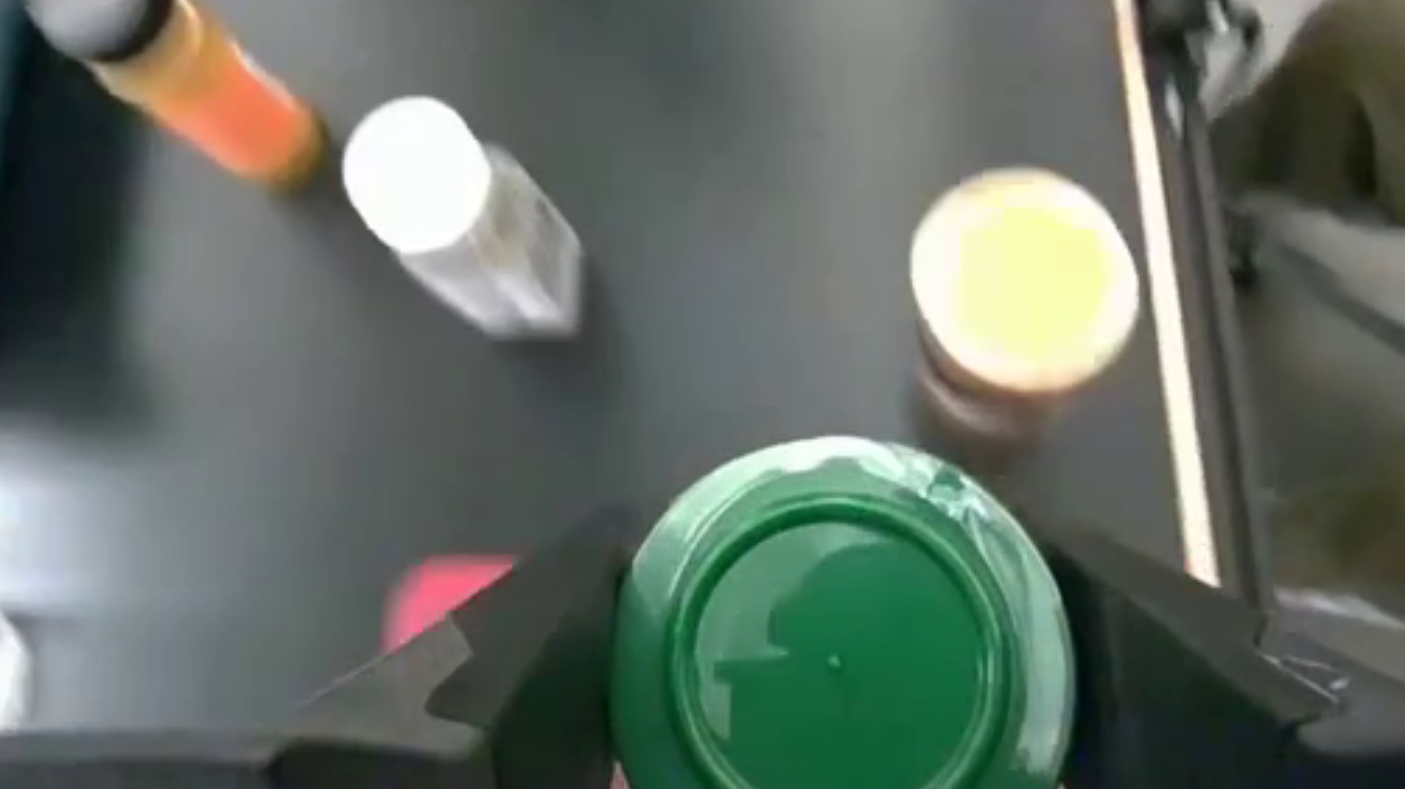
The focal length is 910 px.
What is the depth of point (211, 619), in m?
0.382
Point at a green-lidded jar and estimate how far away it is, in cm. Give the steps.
Pixel: (843, 664)
Edge pixels: (617, 657), (1070, 657)
Span in pixels = 1070 - 617 = 453 px
Actual span ≈ 4.4 cm
Distance = focal length · actual span / span in pixels = 910 · 4.4 / 453 = 8.8 cm
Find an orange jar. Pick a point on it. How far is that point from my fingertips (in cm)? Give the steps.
Where the fingertips would meet: pixel (828, 542), depth ≈ 11.0 cm
Orange jar: pixel (110, 9), depth ≈ 32.9 cm
Forward = object depth - fingertip depth = 32.9 - 11.0 = 21.9 cm
Right of the fingertips ≈ -24.3 cm
Down from the fingertips ≈ -15.7 cm
Straight-line distance = √(forward² + right² + down²) = √(21.9² + (-24.3)² + (-15.7)²) = 36.3 cm
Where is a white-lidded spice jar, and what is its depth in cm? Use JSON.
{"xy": [446, 197], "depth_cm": 29.1}
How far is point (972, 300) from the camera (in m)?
0.253
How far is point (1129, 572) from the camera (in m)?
0.085
